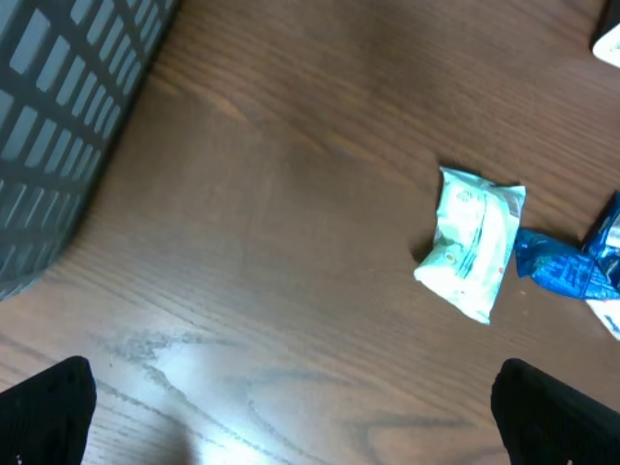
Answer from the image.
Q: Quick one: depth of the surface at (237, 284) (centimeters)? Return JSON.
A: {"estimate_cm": 36.0}
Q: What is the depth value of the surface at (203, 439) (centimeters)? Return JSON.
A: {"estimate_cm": 35.4}
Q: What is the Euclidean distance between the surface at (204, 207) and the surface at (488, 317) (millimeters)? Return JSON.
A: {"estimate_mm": 262}
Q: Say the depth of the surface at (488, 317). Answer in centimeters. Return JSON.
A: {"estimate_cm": 36.7}
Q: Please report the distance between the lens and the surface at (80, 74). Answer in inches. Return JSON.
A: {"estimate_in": 9.1}
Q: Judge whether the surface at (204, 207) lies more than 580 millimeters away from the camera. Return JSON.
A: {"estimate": false}
